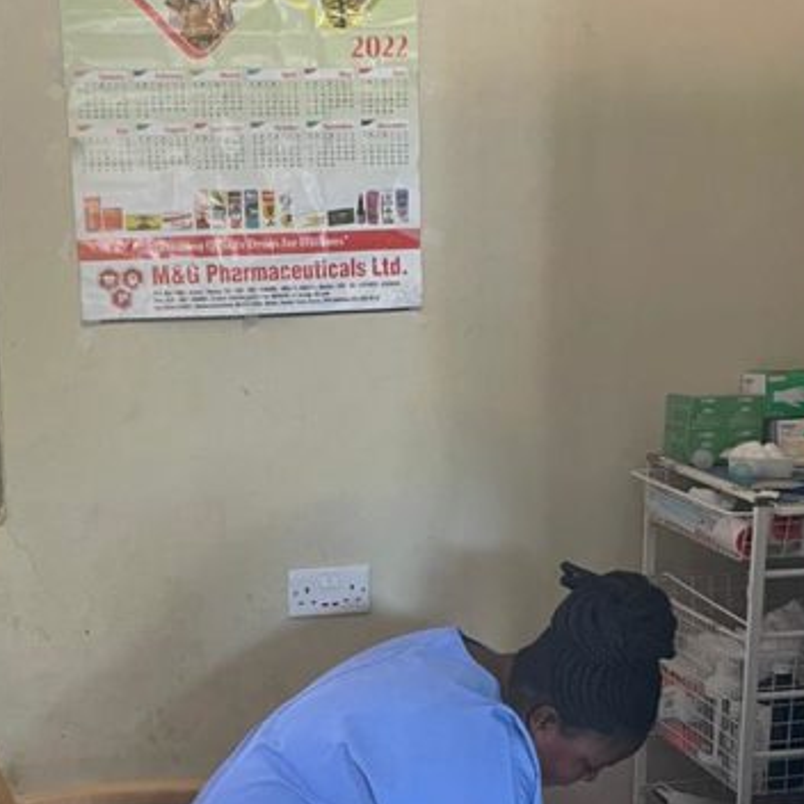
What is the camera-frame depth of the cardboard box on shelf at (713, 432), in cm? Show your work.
Opposite edges: (662, 432), (764, 432)
Physical size parallel to the image plane ≈ 14.7 cm
Apparent size = 764 - 662 = 102 px
Focal length ≈ 1700 px
Depth = focal length · physical size / apparent size = 1700 · 14.7 / 102 = 245.0 cm
